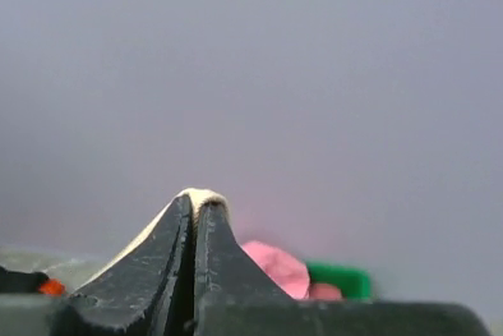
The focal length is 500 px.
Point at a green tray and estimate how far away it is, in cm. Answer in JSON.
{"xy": [352, 281], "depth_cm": 78.3}
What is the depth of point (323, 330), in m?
0.03
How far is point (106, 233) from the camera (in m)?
0.91
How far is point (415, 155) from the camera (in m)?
0.65
